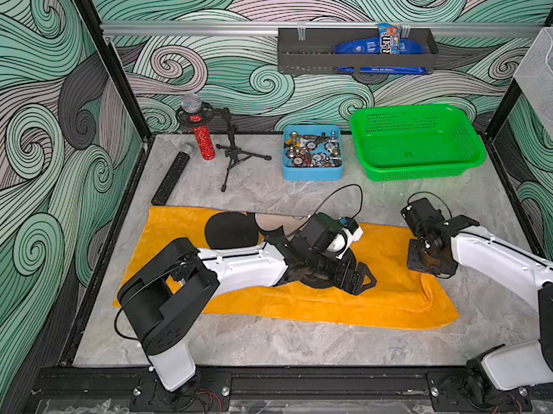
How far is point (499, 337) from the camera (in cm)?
82.3
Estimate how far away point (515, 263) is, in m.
0.521
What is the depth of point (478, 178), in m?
1.120
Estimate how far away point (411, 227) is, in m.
0.751
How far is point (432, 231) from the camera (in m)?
0.659
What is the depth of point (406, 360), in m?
0.792
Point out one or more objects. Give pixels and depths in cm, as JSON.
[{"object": "black mini tripod", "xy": [234, 154], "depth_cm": 109.3}, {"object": "blue tray of small parts", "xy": [314, 153], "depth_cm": 117.3}, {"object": "black base frame rail", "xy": [446, 385], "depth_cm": 73.3}, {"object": "green plastic basket", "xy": [420, 142], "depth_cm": 119.7}]
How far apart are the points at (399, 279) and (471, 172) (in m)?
0.449
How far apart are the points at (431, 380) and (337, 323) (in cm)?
22.2
